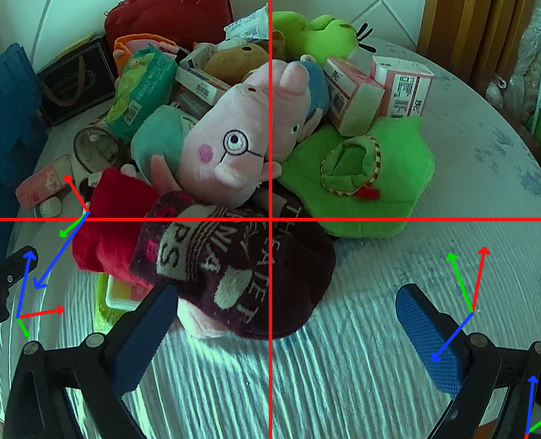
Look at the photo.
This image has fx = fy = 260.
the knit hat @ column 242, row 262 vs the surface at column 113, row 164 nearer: The knit hat @ column 242, row 262
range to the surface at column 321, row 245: 27 cm
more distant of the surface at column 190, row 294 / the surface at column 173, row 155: The surface at column 173, row 155
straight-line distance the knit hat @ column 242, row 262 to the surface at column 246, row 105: 14 cm
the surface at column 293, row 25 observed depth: 39 cm
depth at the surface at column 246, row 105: 23 cm
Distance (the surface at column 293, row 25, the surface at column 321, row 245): 40 cm
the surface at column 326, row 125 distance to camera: 38 cm
